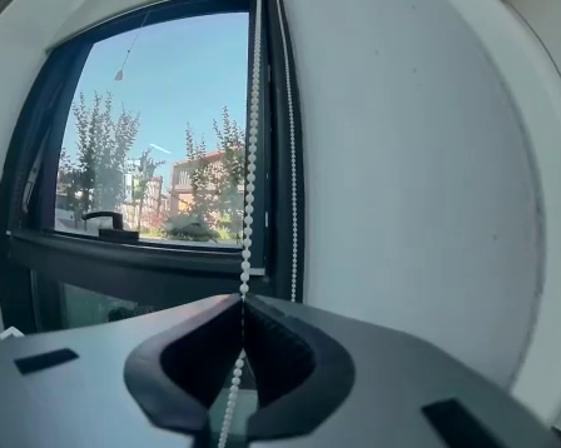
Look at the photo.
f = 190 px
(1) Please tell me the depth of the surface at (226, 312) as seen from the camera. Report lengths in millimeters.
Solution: 88
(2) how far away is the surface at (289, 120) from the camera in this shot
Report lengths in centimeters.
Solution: 25.4
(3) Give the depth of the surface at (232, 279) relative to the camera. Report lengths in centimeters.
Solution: 28.2
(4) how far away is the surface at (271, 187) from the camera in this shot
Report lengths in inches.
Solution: 11.3
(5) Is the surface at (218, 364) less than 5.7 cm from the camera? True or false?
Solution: false
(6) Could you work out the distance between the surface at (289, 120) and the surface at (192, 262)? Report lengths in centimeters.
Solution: 25.7
